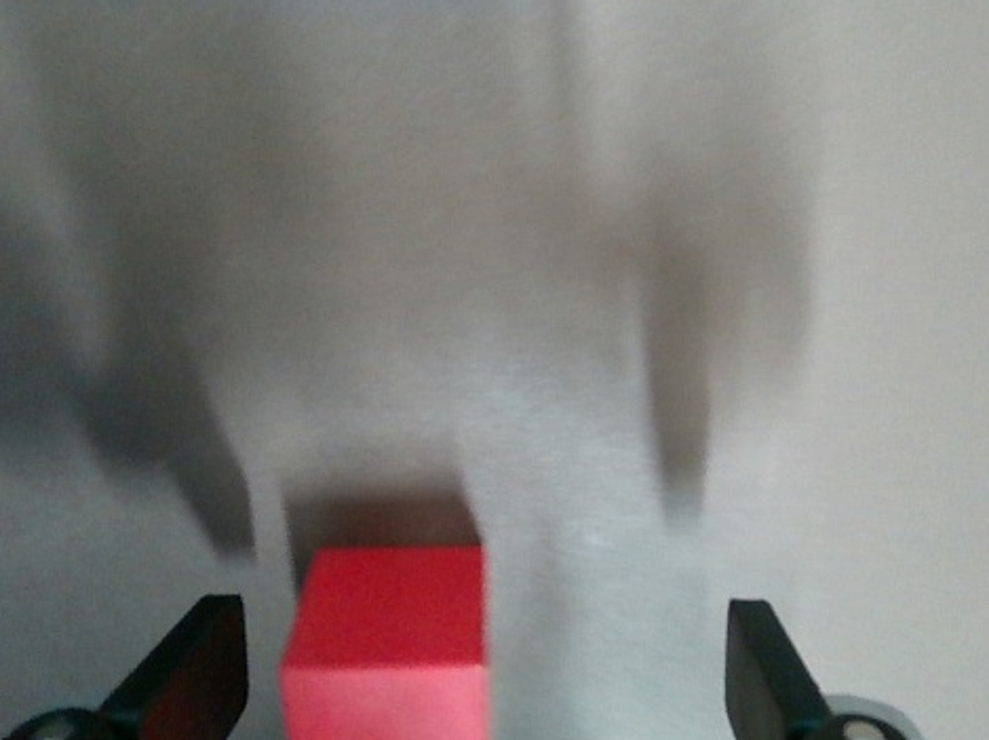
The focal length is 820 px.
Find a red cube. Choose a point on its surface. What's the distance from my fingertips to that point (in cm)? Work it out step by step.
Where the fingertips would meet: at (488, 651), depth ≈ 16.4 cm
Red cube: at (386, 682), depth ≈ 13.3 cm
Forward = object depth − fingertip depth = 13.3 − 16.4 = -3.1 cm
Right of the fingertips ≈ -1.5 cm
Down from the fingertips ≈ -0.7 cm
Total distance = √(forward² + right² + down²) = √((-3.1)² + (-1.5)² + (-0.7)²) = 3.5 cm
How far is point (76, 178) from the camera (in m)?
0.137
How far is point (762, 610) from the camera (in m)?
0.143
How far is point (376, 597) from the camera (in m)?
0.150
